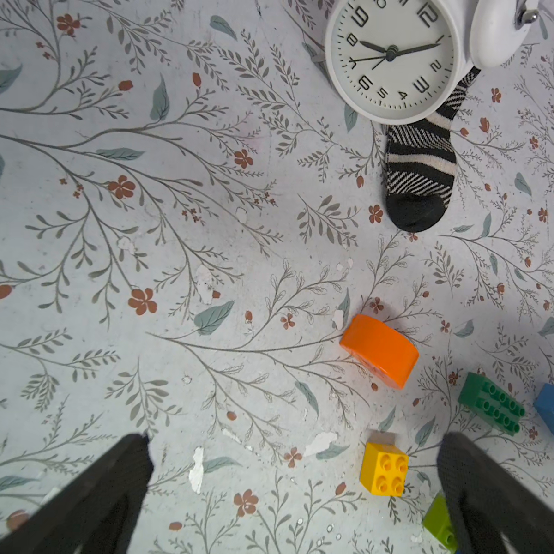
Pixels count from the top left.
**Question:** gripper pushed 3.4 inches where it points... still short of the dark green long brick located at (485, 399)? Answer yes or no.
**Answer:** Yes.

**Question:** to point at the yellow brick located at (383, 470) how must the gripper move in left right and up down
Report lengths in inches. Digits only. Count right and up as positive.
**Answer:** (+3, -6)

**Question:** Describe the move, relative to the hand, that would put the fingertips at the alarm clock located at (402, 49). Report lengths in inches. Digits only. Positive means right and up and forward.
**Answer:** (+3, +5, +8)

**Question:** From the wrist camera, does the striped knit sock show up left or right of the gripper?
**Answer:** right

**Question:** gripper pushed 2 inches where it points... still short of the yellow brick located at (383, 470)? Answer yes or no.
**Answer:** Yes.

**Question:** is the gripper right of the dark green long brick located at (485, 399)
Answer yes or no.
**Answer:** No.

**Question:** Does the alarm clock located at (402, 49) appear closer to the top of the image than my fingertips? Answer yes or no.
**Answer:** Yes.

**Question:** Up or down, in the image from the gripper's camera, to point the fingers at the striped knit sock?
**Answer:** up

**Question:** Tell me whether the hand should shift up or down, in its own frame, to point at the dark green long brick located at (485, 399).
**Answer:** down

